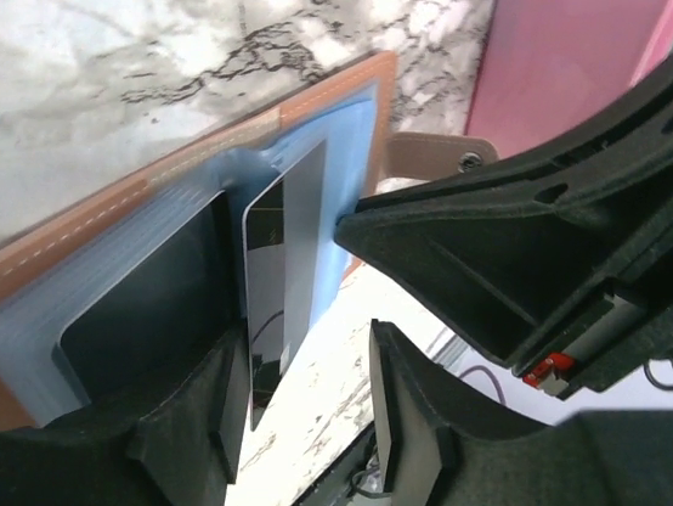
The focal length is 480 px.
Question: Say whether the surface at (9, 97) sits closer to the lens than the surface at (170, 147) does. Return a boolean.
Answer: True

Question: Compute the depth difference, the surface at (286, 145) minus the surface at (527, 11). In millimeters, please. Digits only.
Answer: -93

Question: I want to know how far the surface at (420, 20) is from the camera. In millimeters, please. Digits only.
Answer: 183

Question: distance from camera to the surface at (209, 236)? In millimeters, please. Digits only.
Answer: 118

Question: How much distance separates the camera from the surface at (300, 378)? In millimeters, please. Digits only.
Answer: 248

